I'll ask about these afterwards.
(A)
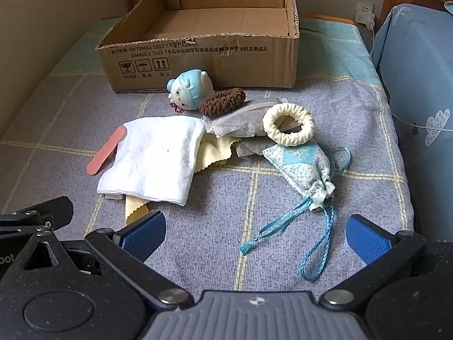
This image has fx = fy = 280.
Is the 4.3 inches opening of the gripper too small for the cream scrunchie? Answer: No
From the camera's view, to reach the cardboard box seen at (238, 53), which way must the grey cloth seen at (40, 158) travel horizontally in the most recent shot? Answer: Right
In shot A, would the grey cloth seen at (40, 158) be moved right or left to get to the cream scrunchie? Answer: Right
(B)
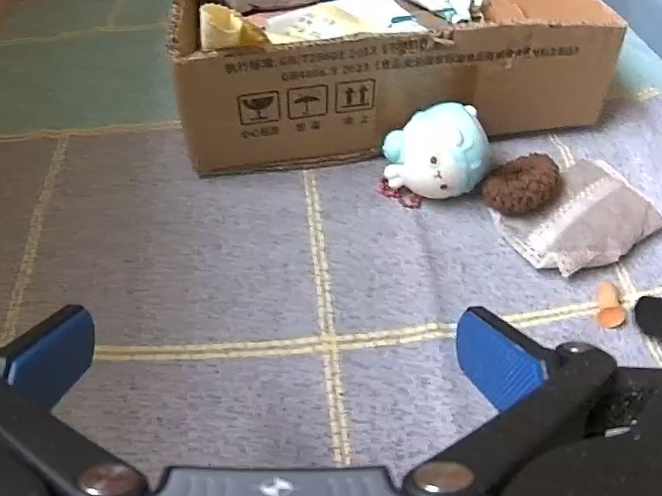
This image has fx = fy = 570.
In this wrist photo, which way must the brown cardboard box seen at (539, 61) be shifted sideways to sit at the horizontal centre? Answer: Left
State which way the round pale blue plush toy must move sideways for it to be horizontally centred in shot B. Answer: Left
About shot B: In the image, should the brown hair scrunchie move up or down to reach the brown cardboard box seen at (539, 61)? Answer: Up
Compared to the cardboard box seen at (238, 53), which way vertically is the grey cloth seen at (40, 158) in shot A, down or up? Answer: Down
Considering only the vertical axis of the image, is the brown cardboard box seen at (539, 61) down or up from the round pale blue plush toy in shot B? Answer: Up
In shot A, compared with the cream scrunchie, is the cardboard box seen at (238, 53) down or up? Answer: Up
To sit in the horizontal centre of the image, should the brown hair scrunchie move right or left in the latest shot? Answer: Left
